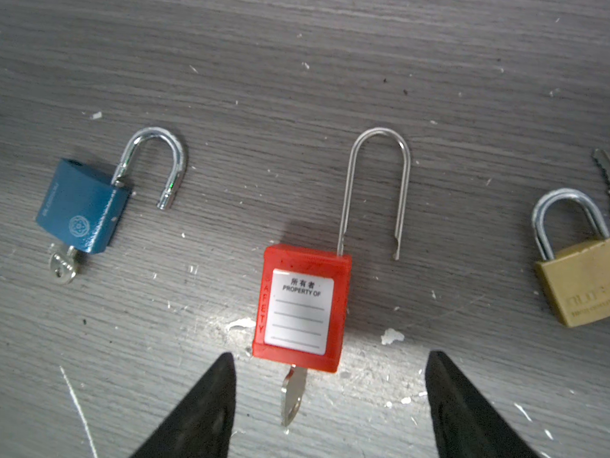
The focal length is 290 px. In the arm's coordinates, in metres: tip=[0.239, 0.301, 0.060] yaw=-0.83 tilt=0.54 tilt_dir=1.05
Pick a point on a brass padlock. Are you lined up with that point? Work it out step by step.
Brass padlock: at (593, 279)
Going straight down, the gripper lands at: (342, 332)
Error right in the picture ≈ 0.104 m
Error up in the picture ≈ 0.022 m
Picture right, in the arm's axes = (cos(yaw), sin(yaw)) = (cos(-0.83), sin(-0.83)) = (0.675, -0.738)
Picture up, in the arm's axes = (-sin(yaw), cos(yaw)) = (0.738, 0.675)
Move = error right × picture right + error up × picture up = 0.104 × (0.675, -0.738) + 0.022 × (0.738, 0.675) = (0.086, -0.062) m
Goal = tip + move = (0.239, 0.301) + (0.086, -0.062) = (0.325, 0.239) m
Distance to move = √(0.086² + (-0.062)²) = 0.106 m
Lined up (within 0.02 m)? 0.106 ≥ 0.02, so no
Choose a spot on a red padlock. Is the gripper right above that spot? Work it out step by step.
Red padlock: at (304, 292)
Going straight down, the gripper lands at: (342, 332)
Error right in the picture ≈ -0.016 m
Error up in the picture ≈ 0.015 m
Picture right, in the arm's axes = (cos(yaw), sin(yaw)) = (cos(-0.83), sin(-0.83)) = (0.675, -0.738)
Picture up, in the arm's axes = (-sin(yaw), cos(yaw)) = (0.738, 0.675)
Move = error right × picture right + error up × picture up = -0.016 × (0.675, -0.738) + 0.015 × (0.738, 0.675) = (0.000, 0.022) m
Goal = tip + move = (0.239, 0.301) + (0.000, 0.022) = (0.239, 0.323) m
Distance to move = √(0.000² + 0.022²) = 0.022 m
Lined up (within 0.02 m)? 0.022 ≥ 0.02, so no
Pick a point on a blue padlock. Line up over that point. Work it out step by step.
Blue padlock: at (87, 196)
Going straight down, the gripper lands at: (342, 332)
Error right in the picture ≈ -0.130 m
Error up in the picture ≈ 0.055 m
Picture right, in the arm's axes = (cos(yaw), sin(yaw)) = (cos(-0.83), sin(-0.83)) = (0.675, -0.738)
Picture up, in the arm's axes = (-sin(yaw), cos(yaw)) = (0.738, 0.675)
Move = error right × picture right + error up × picture up = -0.130 × (0.675, -0.738) + 0.055 × (0.738, 0.675) = (-0.047, 0.133) m
Goal = tip + move = (0.239, 0.301) + (-0.047, 0.133) = (0.192, 0.434) m
Distance to move = √((-0.047)² + 0.133²) = 0.141 m
Lined up before moving (within 0.02 m)? 0.141 ≥ 0.02, so no
